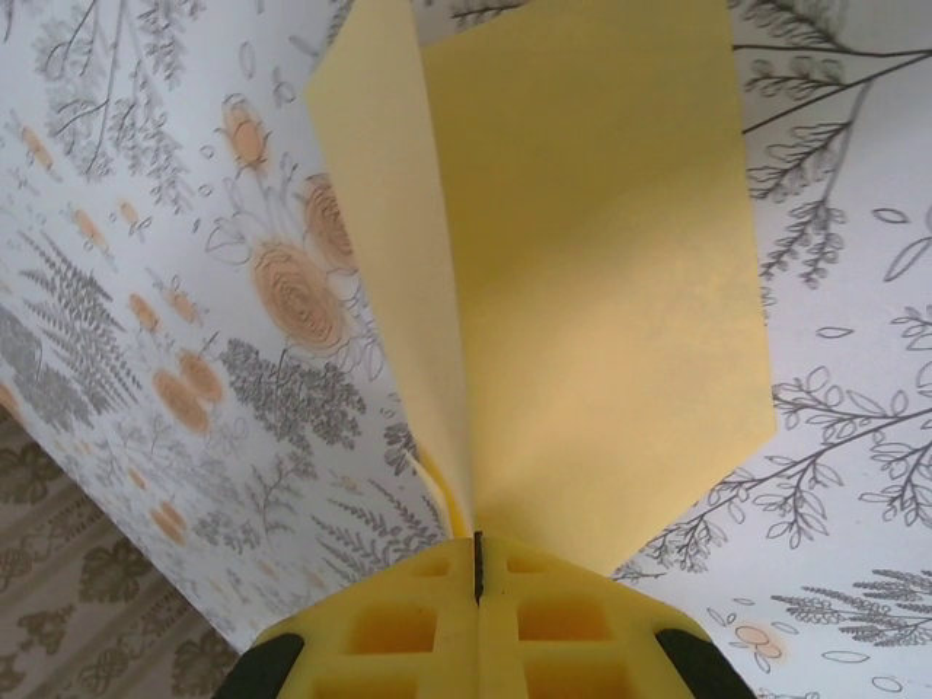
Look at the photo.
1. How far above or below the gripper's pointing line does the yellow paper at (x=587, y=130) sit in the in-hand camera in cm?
6.4 cm up.
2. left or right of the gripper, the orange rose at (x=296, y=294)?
Left.
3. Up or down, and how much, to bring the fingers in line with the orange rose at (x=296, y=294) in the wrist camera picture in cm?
0.7 cm up.
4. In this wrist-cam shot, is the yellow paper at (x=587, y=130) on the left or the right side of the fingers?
Right.
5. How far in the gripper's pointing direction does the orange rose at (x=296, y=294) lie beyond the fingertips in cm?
About 11.4 cm.
